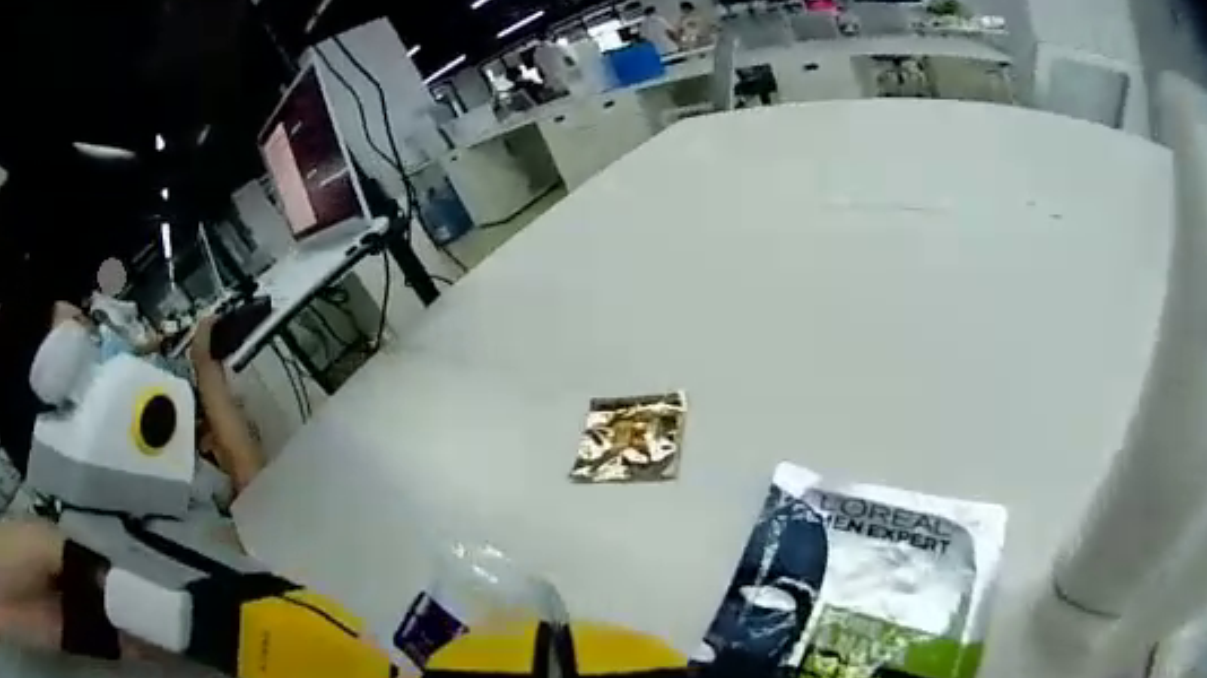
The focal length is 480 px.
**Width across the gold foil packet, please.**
Around 6.2 centimeters.

